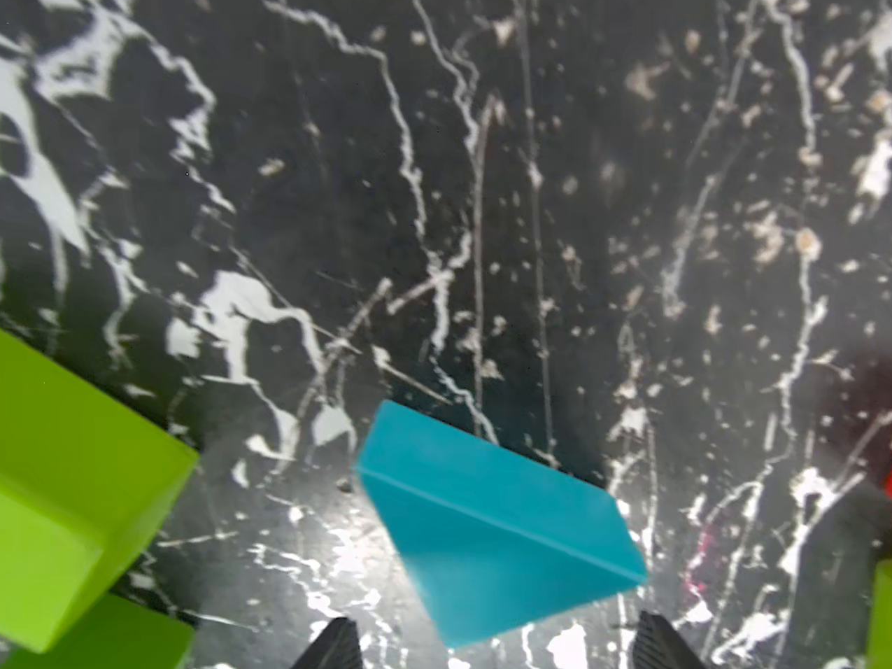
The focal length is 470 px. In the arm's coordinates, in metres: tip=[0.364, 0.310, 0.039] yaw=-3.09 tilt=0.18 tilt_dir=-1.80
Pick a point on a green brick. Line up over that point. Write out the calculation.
Green brick: at (14, 484)
Where the gripper would land: (503, 554)
Gap right in the picture ≈ -0.080 m
Gap up in the picture ≈ 0.037 m
Picture right, in the arm's axes = (cos(yaw), sin(yaw)) = (cos(-3.09), sin(-3.09)) = (-0.999, -0.052)
Picture up, in the arm's axes = (-sin(yaw), cos(yaw)) = (0.052, -0.999)
Move = gap right × picture right + gap up × picture up = -0.080 × (-0.999, -0.052) + 0.037 × (0.052, -0.999) = (0.082, -0.033) m
Goal = tip + move = (0.364, 0.310) + (0.082, -0.033) = (0.446, 0.277) m
Distance to move = √(0.082² + (-0.033)²) = 0.088 m
Lined up to begin with (within 0.02 m)? 0.088 ≥ 0.02, so no
